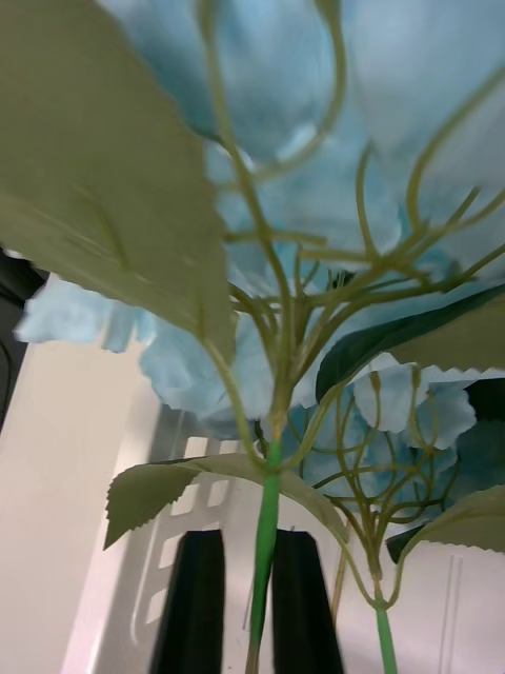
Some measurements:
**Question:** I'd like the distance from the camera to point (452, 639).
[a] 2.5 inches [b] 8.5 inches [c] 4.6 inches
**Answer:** [b] 8.5 inches

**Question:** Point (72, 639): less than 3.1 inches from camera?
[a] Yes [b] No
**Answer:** [b] No

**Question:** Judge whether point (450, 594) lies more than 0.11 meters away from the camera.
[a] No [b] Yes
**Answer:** [b] Yes

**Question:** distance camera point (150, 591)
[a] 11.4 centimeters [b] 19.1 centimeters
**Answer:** [b] 19.1 centimeters

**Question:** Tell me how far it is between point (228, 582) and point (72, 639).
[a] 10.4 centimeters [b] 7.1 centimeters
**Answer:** [a] 10.4 centimeters

